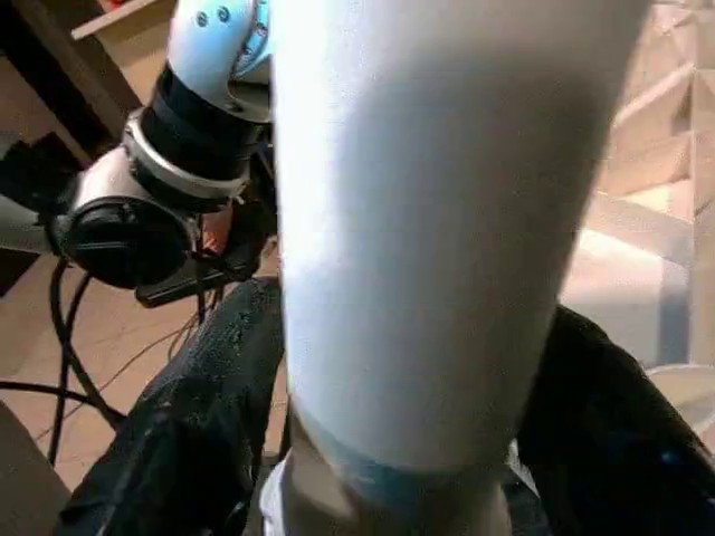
**Question:** What's the camera depth reading for the leg near (436, 223)? A rough figure will do. Reply in plain English.
**Answer:** 5 cm, roughly.

**Question:** What's the camera depth reading for the point at (425, 308)? A rough figure will do. Reply in plain English.
**Answer:** The point at (425, 308) sits about 5 cm away.

**Question:** Give the depth of the point at (426, 88) relative to the camera. A rough figure will do. Reply in plain English.
**Answer:** 4 cm from the camera.

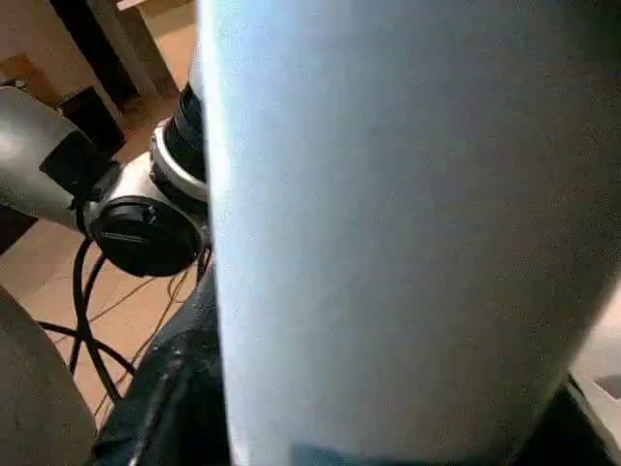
**Question:** What's the camera depth reading for the point at (343, 21)? A rough figure will do. Reply in plain English.
**Answer:** 4 cm, roughly.

**Question:** What's the camera depth reading for the leg near (408, 223)? A rough figure will do. Reply in plain English.
**Answer:** The leg near (408, 223) sits about 4 cm away.

**Question:** Give the depth of the point at (367, 284) relative to the camera. A rough figure will do. Reply in plain English.
**Answer:** 5 cm from the camera.

